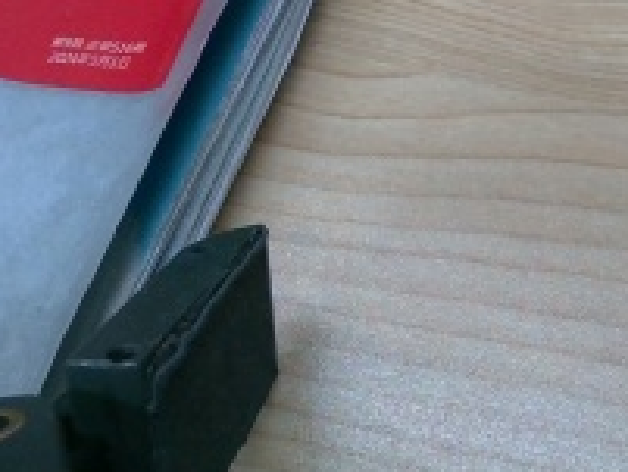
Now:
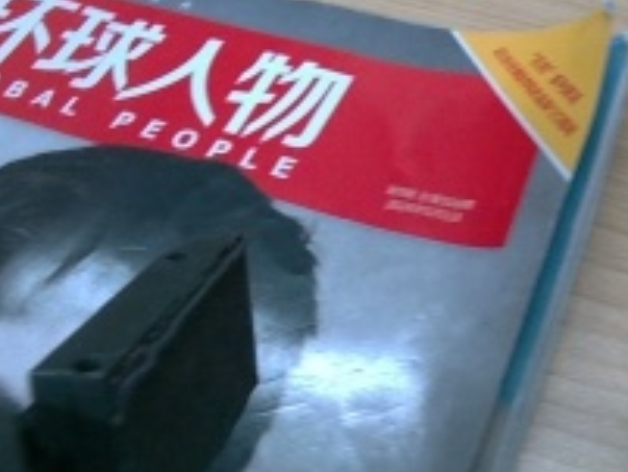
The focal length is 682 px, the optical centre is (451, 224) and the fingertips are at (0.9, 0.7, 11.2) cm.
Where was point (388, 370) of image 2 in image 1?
[23, 240]
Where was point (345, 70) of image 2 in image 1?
out of view
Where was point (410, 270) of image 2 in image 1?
[65, 126]
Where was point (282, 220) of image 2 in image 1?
out of view
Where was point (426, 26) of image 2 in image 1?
out of view
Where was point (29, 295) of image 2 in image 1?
out of view
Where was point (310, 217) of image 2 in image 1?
out of view
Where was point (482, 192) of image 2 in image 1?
[155, 32]
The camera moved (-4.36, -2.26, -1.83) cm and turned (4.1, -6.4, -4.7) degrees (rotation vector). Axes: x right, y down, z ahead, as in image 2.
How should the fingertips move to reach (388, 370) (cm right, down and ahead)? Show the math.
Same point in image 1: (23, 240)
Lens distortion: small
With the camera's turn undone = (23, 240) rotated by (-4.1, 6.4, 4.7) degrees = (120, 256)
Disparity in x = 120 - 388 = -268 px
Pixels from centre = 120 - 451 = -331 px
Depth = (focal length · move right - pixels from centre · move ahead) / disparity = (682 · (-4.36) - (-331) · (-1.83)) / (-268) = (-2973.52 - 605.73) / (-268) = -3579.25 / (-268) = 13.4 cm
Right of the camera = (x - centre x) · depth / focal length = (388 - 451) · 13.4 / 682 = -1.2 cm
Down from the camera = (y - centre y) · depth / focal length = (370 - 224) · 13.4 / 682 = 2.9 cm
From the fingertips = (right, down, depth) - fingertips = (-1.2, 2.9, 13.4) - (0.9, 0.7, 11.2) = (-2.1, 2.2, 2.2) cm
Between the fingers? no
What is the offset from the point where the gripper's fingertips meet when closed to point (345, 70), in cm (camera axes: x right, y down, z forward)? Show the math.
Same point in image 1: out of view, so can't triangulate
Depth ≈ 18.0 cm
Right of the camera = (x - centre x) · depth / focal length = (345 - 451) · 18.0 / 682 = -2.8 cm
Down from the camera = (y - centre y) · depth / focal length = (70 - 224) · 18.0 / 682 = -4.1 cm
From the fingertips = (right, down, depth) - fingertips = (-2.8, -4.1, 18.0) - (0.9, 0.7, 11.2) = (-3.7, -4.8, 6.8) cm
Between the fingers? no
